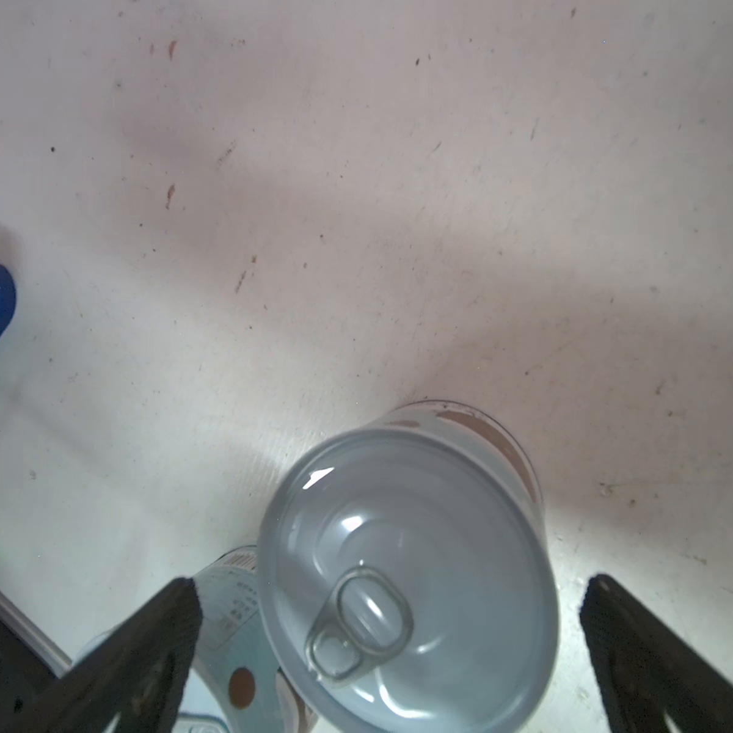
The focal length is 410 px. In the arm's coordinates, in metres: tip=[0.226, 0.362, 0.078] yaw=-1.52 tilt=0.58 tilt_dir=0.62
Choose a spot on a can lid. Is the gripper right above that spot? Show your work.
Can lid: at (408, 594)
Spot straight below the gripper: (398, 578)
Error right in the image ~ 0.003 m
Error up in the image ~ -0.003 m
Image right, in the arm's axes = (cos(yaw), sin(yaw)) = (cos(-1.52), sin(-1.52)) = (0.051, -0.999)
Image up, in the arm's axes = (-sin(yaw), cos(yaw)) = (0.999, 0.051)
Move = error right * image right + error up * image up = 0.003 * (0.051, -0.999) + (-0.003) * (0.999, 0.051) = (-0.003, -0.003) m
Goal = tip + move = (0.226, 0.362) + (-0.003, -0.003) = (0.223, 0.359) m
Distance to move = sqrt((-0.003)**2 + (-0.003)**2) = 0.004 m
Lined up (within 0.02 m)? 0.004 < 0.02, so yes
